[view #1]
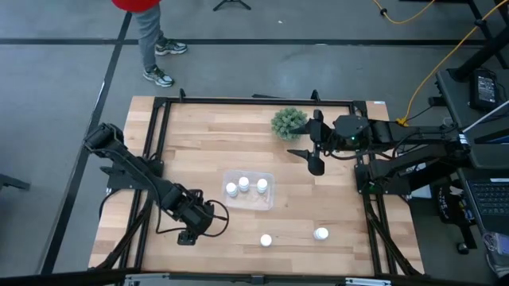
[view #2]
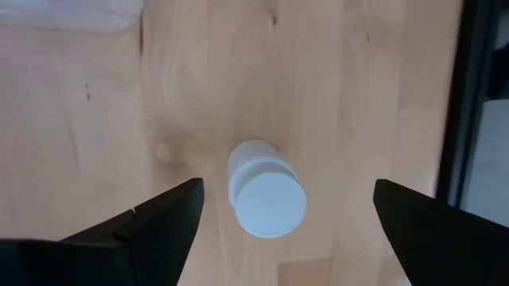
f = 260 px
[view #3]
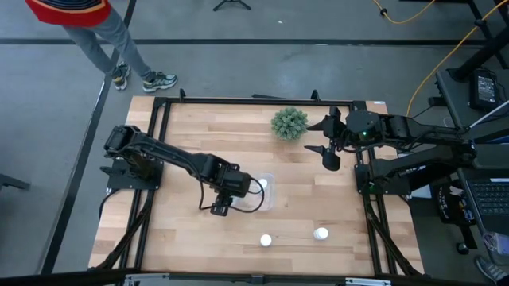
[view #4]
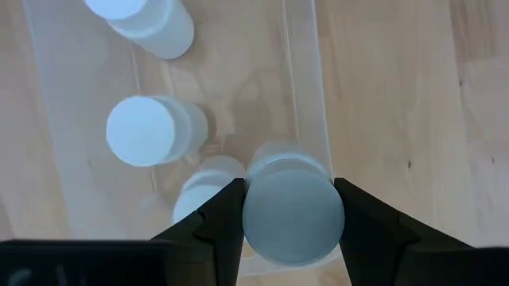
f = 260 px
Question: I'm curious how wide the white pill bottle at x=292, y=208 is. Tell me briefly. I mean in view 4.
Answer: About 3.4 cm across.

